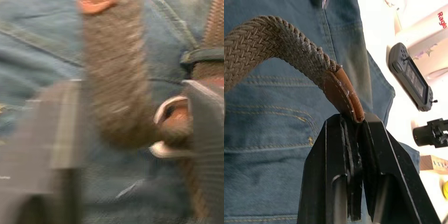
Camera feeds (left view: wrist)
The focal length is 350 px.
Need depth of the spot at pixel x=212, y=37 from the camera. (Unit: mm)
276 millimeters
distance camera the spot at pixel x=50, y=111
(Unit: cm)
7.7 centimeters
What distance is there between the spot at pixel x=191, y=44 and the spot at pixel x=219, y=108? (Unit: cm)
23.9 centimeters
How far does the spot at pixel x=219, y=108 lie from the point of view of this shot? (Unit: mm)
79 millimeters
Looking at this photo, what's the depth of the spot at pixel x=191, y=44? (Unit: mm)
306 millimeters
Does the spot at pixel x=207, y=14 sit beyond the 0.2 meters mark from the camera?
yes
